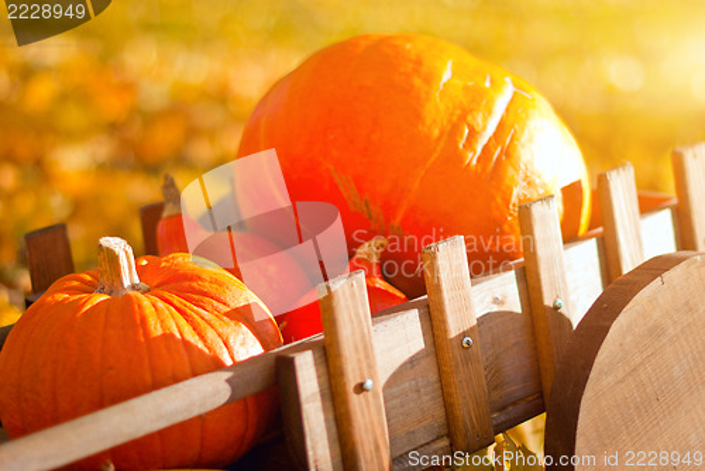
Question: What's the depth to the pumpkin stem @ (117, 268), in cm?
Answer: approx. 96.4 cm

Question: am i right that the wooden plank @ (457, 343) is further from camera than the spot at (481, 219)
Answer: nope

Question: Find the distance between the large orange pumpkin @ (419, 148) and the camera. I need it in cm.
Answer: approx. 115.5 cm

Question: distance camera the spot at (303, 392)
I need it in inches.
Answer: approx. 35.0 in

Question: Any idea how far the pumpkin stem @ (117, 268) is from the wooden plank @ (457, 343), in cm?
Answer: approx. 29.1 cm

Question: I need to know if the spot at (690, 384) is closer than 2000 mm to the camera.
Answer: yep

